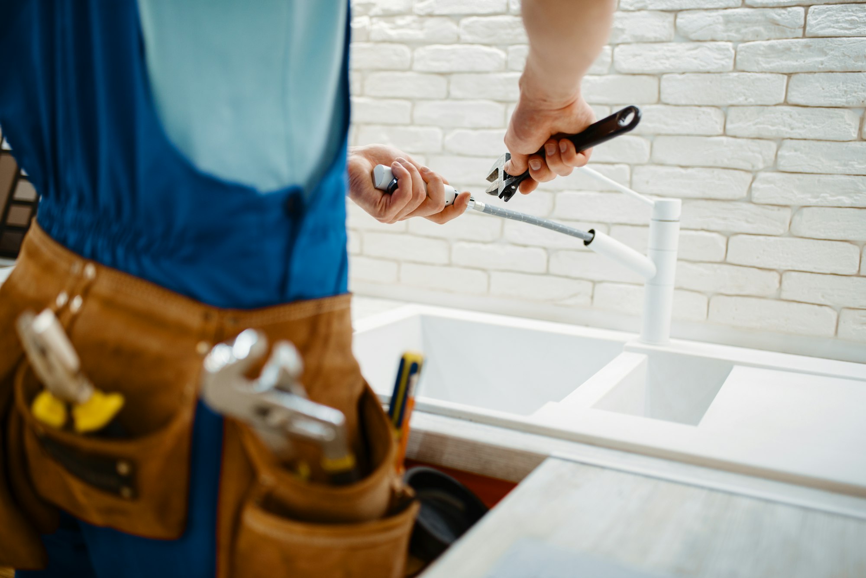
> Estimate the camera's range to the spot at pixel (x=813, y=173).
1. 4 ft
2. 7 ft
1.
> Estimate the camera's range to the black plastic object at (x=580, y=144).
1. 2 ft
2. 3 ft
2.
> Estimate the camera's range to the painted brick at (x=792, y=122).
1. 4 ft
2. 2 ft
1.
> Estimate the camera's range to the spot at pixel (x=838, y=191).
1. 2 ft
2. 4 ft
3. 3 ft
2.
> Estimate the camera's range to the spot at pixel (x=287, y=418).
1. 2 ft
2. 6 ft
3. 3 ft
1.
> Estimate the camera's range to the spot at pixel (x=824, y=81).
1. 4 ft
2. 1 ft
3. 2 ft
1.
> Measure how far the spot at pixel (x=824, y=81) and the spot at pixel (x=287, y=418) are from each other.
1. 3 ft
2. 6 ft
1.
